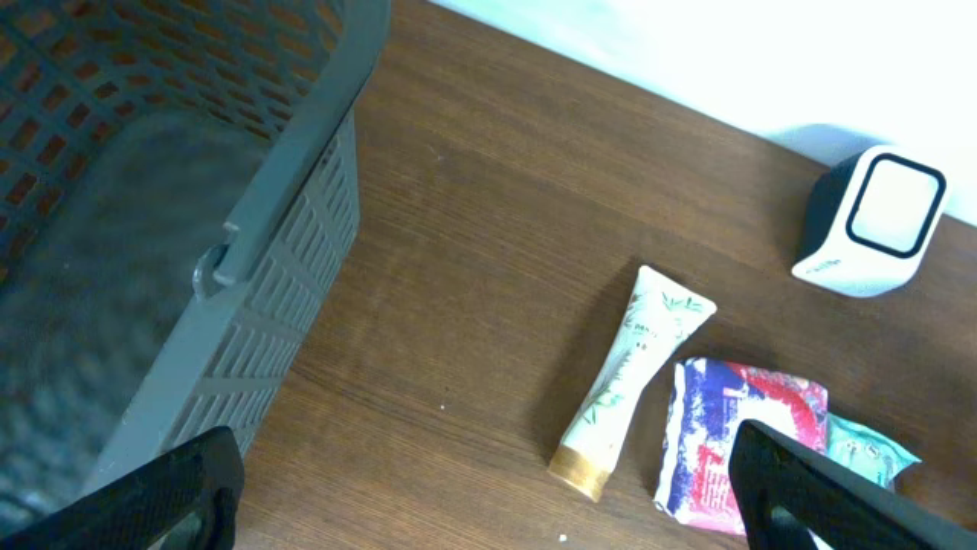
1. Is the gripper currently to the right of the grey basket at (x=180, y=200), so that it must move left? Write 1 for yes and 0 for no.
1
2. Would the gripper still be short of the grey basket after advancing 11 in in the direction it points? Write 1 for yes and 0 for no.
1
